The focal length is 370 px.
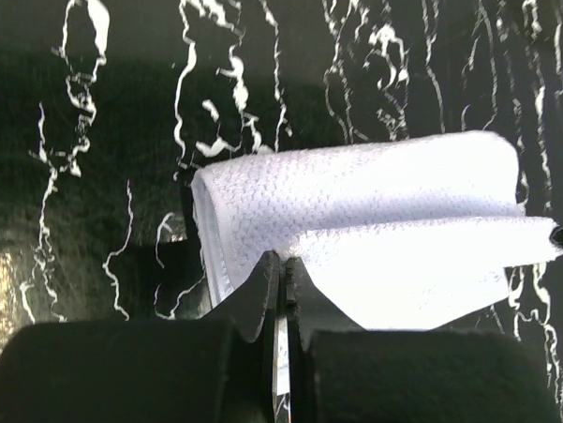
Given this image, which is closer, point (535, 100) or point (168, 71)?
point (168, 71)

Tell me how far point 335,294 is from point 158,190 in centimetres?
10.3

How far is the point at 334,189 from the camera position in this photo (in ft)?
0.62

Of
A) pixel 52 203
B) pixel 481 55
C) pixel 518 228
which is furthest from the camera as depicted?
pixel 481 55

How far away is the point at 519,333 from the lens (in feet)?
1.05

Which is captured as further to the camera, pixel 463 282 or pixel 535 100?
pixel 535 100

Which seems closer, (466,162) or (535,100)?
(466,162)

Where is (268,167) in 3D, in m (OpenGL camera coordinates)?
(-0.006, 0.021, -0.178)

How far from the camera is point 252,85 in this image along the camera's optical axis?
209mm

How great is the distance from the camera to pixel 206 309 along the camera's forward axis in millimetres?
195

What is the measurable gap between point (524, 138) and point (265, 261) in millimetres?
309

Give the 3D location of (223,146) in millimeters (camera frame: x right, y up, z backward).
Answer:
(-32, 35, -201)

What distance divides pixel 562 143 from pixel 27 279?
448 millimetres

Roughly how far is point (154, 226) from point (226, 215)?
4.5 centimetres

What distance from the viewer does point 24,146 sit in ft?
0.53

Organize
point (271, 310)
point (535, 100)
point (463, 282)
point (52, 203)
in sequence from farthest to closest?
point (535, 100)
point (463, 282)
point (52, 203)
point (271, 310)

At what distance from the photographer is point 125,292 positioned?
0.582 feet

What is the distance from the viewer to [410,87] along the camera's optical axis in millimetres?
265

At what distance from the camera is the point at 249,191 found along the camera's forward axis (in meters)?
0.17

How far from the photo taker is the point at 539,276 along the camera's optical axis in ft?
1.09

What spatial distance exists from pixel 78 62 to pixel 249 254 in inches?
4.70

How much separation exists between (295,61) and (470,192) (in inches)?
5.57

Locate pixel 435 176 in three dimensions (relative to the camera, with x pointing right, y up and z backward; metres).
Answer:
(0.096, 0.022, -0.226)
